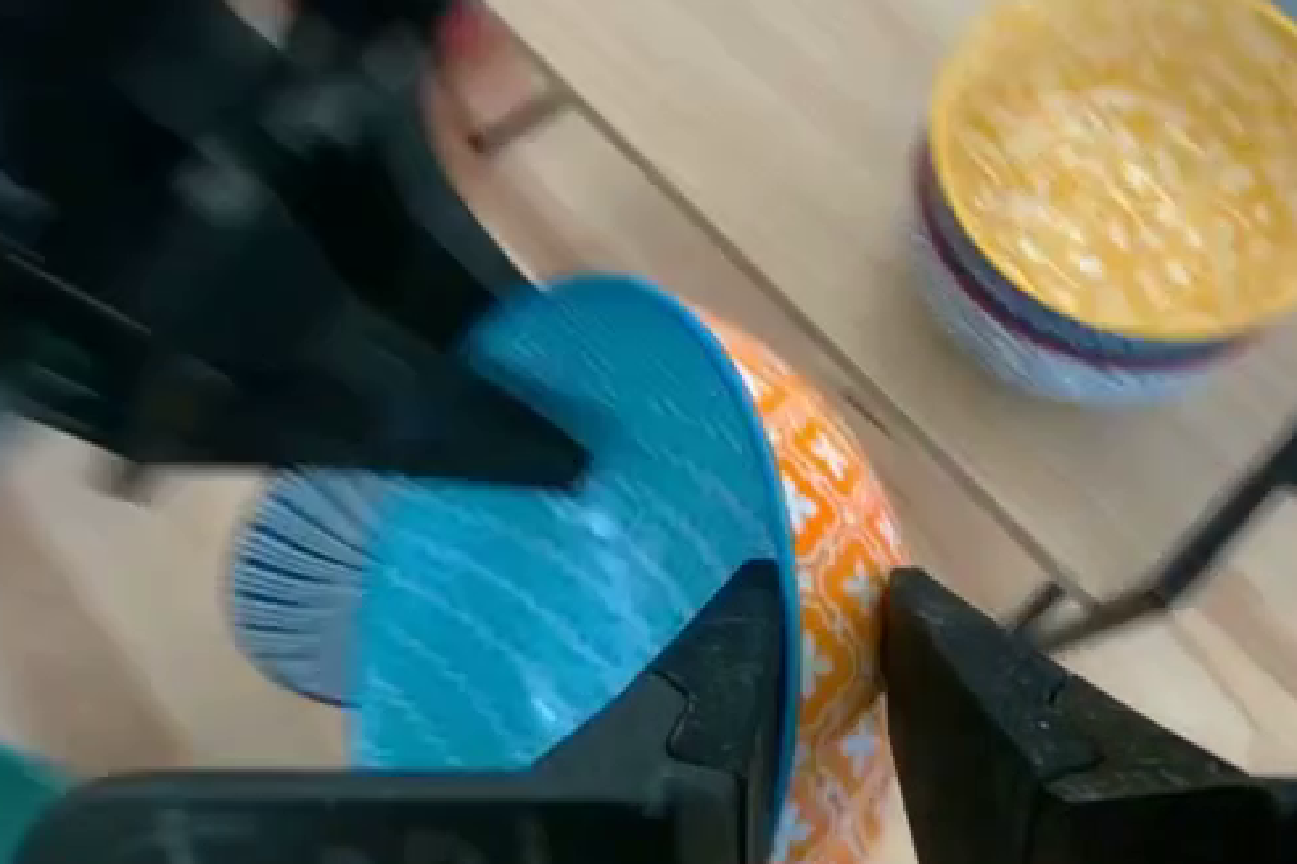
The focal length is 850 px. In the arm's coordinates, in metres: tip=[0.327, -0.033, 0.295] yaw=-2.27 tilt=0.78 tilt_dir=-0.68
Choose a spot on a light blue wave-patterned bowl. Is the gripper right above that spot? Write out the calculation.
Light blue wave-patterned bowl: at (474, 606)
Going straight down, the gripper lands at: (828, 597)
Offset right in the image ~ -0.072 m
Offset up in the image ~ 0.018 m
Image right, in the arm's axes = (cos(yaw), sin(yaw)) = (cos(-2.27), sin(-2.27)) = (-0.644, -0.765)
Image up, in the arm's axes = (-sin(yaw), cos(yaw)) = (0.765, -0.644)
Move = offset right * image right + offset up * image up = -0.072 * (-0.644, -0.765) + 0.018 * (0.765, -0.644) = (0.060, 0.043) m
New position = tip + move = (0.327, -0.033) + (0.060, 0.043) = (0.387, 0.010) m
Length of the move = sqrt(0.060**2 + 0.043**2) = 0.074 m
Lined up (within 0.02 m)? 0.074 >= 0.02, so no
